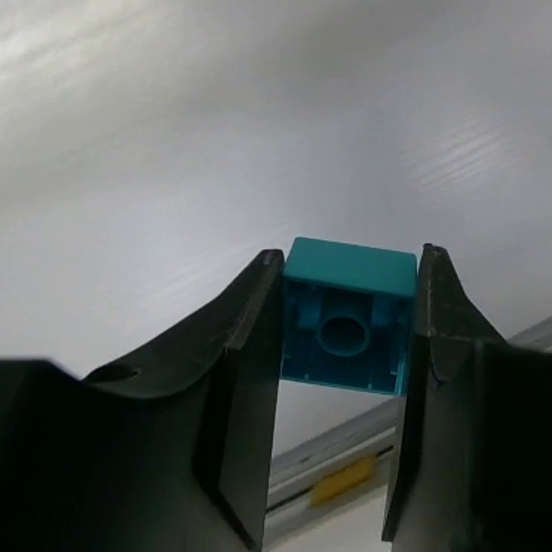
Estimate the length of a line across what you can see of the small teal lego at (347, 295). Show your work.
Actual size ≈ 3.2 cm
Edge pixels: (337, 386), (354, 245)
Apparent size = sqrt((354 - 337)^2 + (386 - 245)^2) = 142 px
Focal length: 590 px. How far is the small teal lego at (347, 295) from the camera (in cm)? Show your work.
Depth = focal length * actual size / apparent size = 590 * 3.2 / 142 = 13.3 cm
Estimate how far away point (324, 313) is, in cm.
12.7
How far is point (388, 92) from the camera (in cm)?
23.3
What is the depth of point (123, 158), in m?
0.22
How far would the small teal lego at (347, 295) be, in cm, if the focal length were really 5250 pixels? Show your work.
Depth = focal length * actual size / apparent size = 5250 * 3.2 / 142 = 118.3 cm
